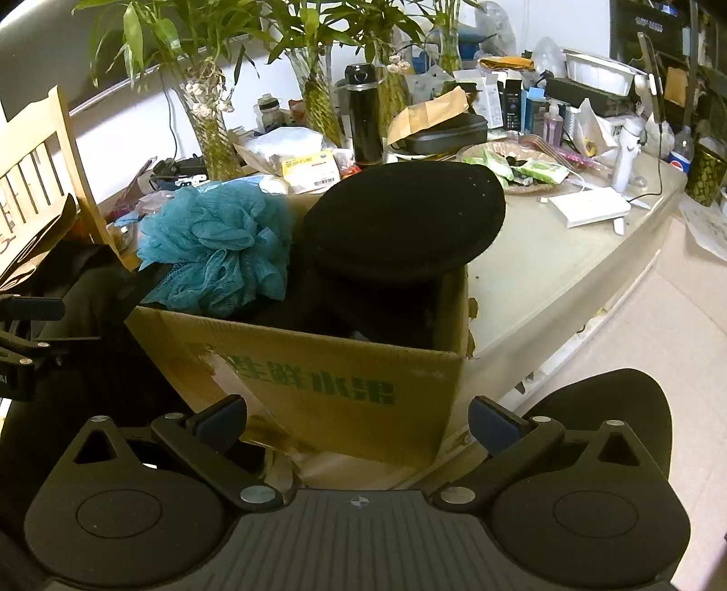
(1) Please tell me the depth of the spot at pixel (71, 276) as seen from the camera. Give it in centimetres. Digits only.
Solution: 49.6
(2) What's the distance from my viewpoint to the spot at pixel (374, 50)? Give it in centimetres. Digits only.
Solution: 67.9
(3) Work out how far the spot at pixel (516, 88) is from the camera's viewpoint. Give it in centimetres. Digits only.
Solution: 70.2
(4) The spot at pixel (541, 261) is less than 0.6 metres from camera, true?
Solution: yep
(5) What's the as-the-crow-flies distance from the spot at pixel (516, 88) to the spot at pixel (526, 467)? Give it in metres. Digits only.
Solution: 0.996
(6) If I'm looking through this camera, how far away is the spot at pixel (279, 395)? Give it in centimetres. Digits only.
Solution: 23.2
